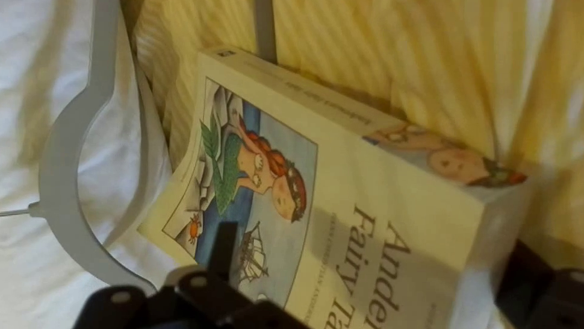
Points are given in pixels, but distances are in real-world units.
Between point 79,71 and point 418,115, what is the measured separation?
0.192m

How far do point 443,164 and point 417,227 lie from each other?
0.021 m

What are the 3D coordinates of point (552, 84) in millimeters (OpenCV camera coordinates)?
(81, -25, 142)

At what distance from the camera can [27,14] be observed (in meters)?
0.231

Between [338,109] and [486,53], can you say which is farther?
[338,109]

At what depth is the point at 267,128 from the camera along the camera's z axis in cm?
19.5

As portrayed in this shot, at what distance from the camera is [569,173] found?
143 mm

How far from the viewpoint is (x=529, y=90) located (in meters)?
0.147

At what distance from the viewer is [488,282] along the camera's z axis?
0.454 feet

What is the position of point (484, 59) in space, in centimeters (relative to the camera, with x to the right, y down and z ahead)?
(6.4, -3.5, 15.1)

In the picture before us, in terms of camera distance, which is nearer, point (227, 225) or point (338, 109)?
point (227, 225)

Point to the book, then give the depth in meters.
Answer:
(344,162), 0.161 meters

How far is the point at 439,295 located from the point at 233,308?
69mm

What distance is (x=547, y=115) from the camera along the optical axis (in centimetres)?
14.6

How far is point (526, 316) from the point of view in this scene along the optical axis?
5.14 inches

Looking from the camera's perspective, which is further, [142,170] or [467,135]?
[142,170]

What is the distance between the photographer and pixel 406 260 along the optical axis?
0.473 feet

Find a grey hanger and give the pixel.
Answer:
(61,169)

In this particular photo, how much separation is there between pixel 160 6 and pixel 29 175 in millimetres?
131
